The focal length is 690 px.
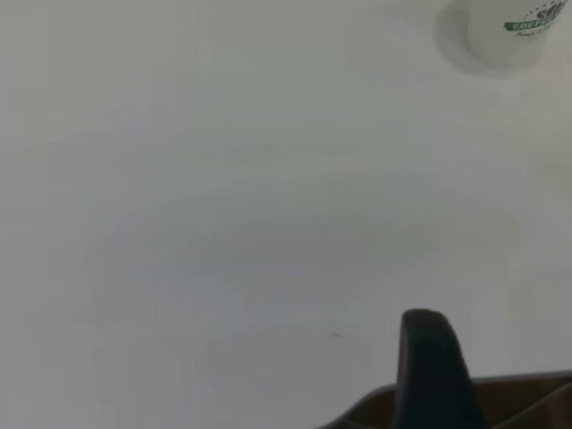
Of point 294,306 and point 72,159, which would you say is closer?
point 294,306

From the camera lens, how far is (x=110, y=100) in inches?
22.41

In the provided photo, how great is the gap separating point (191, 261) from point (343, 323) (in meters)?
0.120

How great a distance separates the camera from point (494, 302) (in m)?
0.485

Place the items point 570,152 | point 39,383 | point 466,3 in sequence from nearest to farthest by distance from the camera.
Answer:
point 39,383 < point 570,152 < point 466,3

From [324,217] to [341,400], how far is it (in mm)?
133

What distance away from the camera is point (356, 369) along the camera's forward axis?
471 millimetres

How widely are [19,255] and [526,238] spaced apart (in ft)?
1.221

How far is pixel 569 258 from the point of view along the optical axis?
0.496 meters

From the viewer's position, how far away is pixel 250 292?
497mm

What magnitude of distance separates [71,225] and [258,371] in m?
0.181

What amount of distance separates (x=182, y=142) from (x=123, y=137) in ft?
0.158

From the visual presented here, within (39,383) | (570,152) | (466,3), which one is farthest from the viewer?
(466,3)

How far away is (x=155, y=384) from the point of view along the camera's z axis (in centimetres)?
47.3

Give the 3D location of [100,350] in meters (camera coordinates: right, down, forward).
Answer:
(-0.128, 0.094, 0.485)

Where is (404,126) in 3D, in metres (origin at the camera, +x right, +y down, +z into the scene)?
(0.095, -0.070, 0.547)

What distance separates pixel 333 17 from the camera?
1.950 feet

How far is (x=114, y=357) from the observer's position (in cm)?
48.2

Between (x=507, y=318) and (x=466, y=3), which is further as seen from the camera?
(x=466, y=3)

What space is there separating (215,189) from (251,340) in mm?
122

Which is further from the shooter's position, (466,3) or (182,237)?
(466,3)

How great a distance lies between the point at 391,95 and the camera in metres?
0.560

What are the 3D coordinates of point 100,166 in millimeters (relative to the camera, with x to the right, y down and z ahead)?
(-145, -38, 545)
